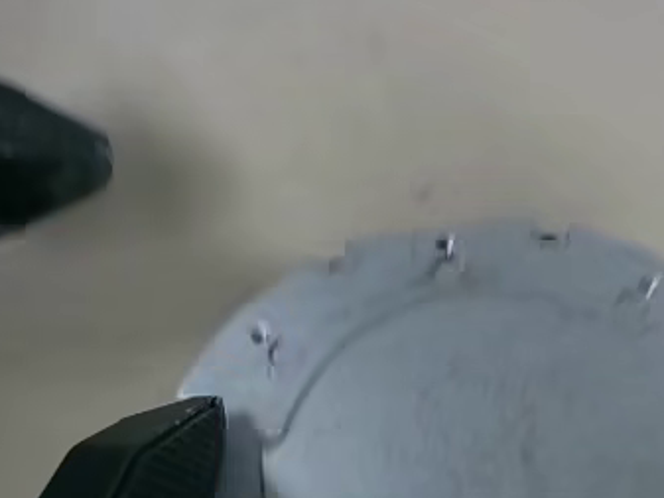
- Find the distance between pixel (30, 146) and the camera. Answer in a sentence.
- Pixel (30, 146) lies at roughly 150 mm from the camera.
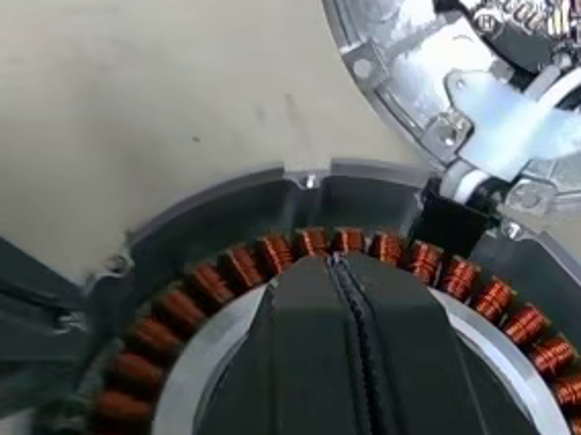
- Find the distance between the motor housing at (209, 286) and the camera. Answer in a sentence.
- The motor housing at (209, 286) lies at roughly 123 mm from the camera.
